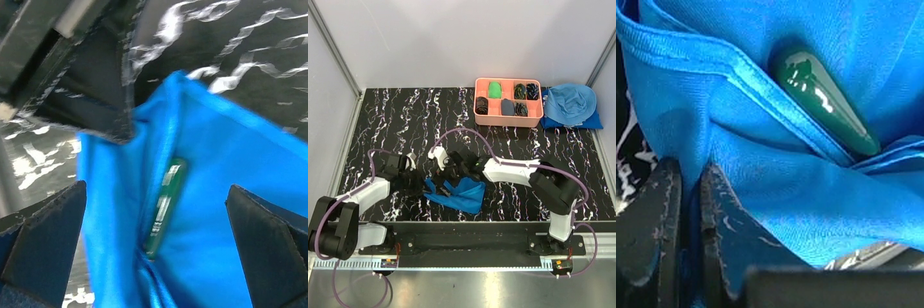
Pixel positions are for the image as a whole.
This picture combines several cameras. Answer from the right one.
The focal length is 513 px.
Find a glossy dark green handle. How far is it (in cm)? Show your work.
Position in the image: (824, 100)
Opposite edges: (815, 118), (840, 93)
Span in the image = sqrt((840 - 815)**2 + (118 - 93)**2) = 35 px
True span ~ 1.2 cm
Distance from the camera = focal length * true span / span in the image = 513 * 1.2 / 35 = 17.6 cm
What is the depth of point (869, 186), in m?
0.19
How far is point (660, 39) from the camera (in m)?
0.11
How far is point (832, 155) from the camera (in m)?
0.19
